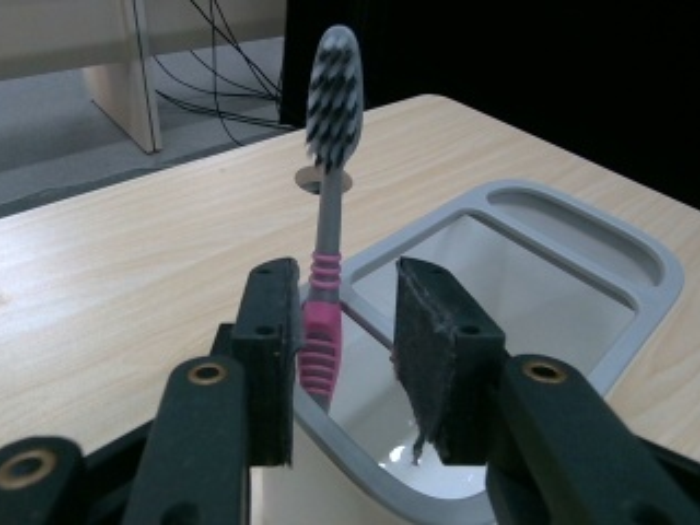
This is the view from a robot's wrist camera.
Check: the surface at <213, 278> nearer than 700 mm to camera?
yes
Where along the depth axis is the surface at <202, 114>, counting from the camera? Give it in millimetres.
1803 mm
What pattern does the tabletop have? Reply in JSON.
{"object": "tabletop", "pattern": "light wood grain"}
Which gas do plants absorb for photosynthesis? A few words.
Carbon dioxide
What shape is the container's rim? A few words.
Rectangular with rounded corners
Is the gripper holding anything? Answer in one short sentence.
No, its jaws are open, with a toothbrush standing close to the left one.
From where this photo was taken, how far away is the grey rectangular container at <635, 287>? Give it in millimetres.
160 mm
